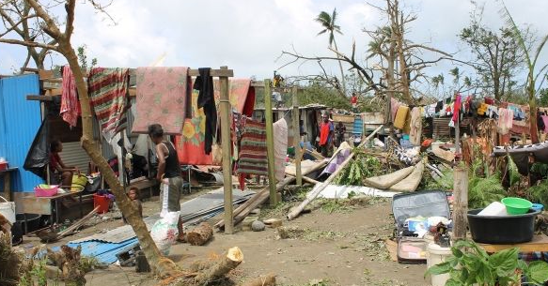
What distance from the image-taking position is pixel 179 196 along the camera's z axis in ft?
23.1

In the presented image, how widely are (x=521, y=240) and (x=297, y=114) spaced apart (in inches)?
282

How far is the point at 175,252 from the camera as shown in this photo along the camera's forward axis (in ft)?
22.8

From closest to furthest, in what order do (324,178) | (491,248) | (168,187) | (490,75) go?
(491,248)
(168,187)
(324,178)
(490,75)

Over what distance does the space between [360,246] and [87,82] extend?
490 cm

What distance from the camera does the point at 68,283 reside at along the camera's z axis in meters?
4.12

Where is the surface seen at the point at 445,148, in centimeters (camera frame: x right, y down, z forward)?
(492, 16, 1492)

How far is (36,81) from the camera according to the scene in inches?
369

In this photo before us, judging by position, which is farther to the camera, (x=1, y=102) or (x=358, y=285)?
(x=1, y=102)

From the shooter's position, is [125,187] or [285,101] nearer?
[125,187]

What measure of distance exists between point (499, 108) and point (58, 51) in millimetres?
12386

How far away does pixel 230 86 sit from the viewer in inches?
364

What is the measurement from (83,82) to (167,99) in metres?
2.81

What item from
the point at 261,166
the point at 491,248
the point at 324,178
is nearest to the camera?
the point at 491,248

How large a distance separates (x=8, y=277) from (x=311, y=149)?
13.4 m

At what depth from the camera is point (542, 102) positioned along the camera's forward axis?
2483 centimetres

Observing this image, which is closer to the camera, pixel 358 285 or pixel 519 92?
pixel 358 285

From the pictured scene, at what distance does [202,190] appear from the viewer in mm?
12538

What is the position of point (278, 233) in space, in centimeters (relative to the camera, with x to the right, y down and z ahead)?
(7, 136, 777)

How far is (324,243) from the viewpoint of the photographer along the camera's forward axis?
7240 millimetres

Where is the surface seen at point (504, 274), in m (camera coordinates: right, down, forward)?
(1.63, 0.93, 3.66)

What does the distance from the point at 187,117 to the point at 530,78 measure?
17.8 feet

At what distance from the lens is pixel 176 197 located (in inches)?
274
